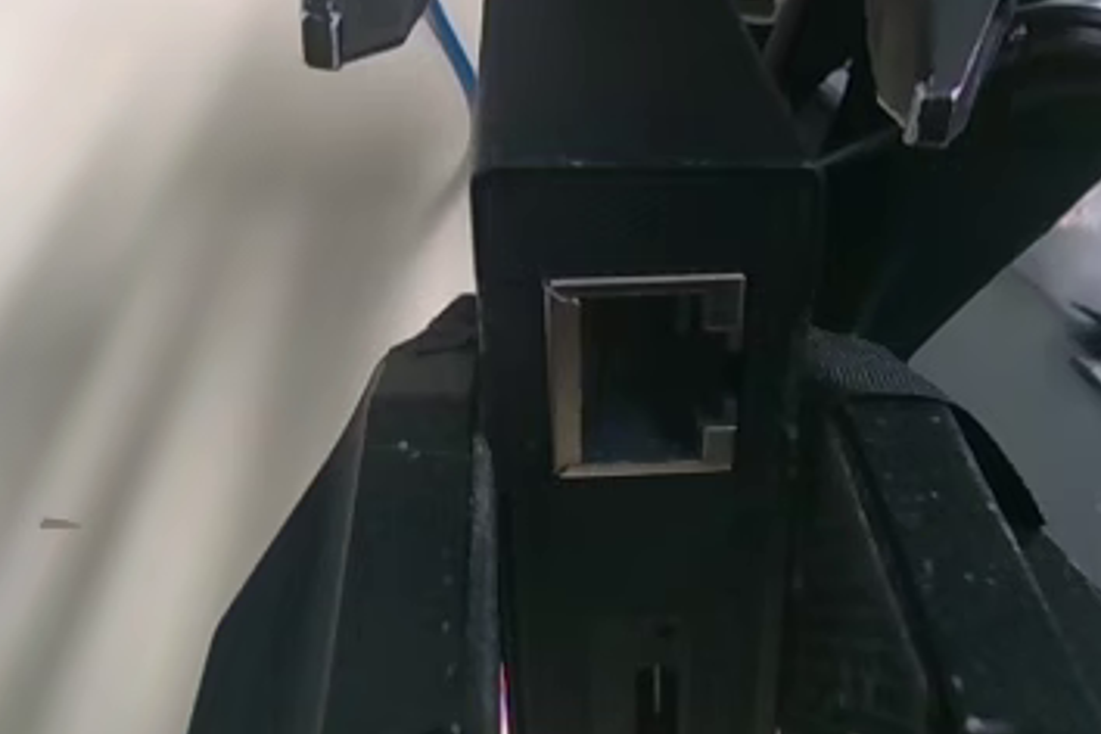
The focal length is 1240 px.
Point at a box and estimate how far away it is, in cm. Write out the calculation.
Location: (642, 365)
Endpoints: (480, 391), (794, 391)
Span in the image = 794 - 480 = 314 px
True span ≈ 1.9 cm
Distance from the camera = focal length · true span / span in the image = 1240 · 1.9 / 314 = 7.5 cm
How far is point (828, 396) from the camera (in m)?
0.079
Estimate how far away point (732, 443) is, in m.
0.076
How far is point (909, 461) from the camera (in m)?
0.073
